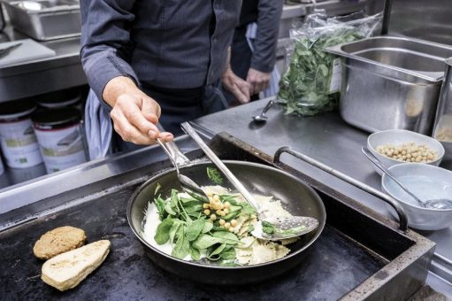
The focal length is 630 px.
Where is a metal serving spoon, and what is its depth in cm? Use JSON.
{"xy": [280, 223], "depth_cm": 95.5}
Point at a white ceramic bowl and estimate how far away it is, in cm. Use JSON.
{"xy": [402, 140], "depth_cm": 115.4}
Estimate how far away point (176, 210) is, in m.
0.976
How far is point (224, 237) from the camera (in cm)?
93.3
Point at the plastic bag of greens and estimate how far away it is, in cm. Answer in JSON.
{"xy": [319, 65], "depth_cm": 129.6}
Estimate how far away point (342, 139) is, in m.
1.241
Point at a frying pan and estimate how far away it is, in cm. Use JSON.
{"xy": [256, 185], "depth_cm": 106.5}
